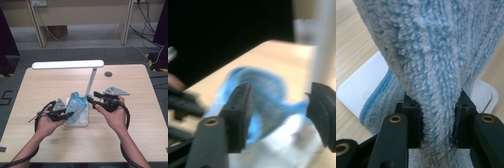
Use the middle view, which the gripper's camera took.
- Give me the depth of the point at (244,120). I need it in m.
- 0.076 m.
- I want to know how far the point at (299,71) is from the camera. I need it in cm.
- 40.9 cm.
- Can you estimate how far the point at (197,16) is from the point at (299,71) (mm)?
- 650 mm.
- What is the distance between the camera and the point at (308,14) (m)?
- 1.581 m.
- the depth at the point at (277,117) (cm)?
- 15.7 cm.
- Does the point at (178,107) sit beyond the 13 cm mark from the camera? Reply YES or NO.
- YES.
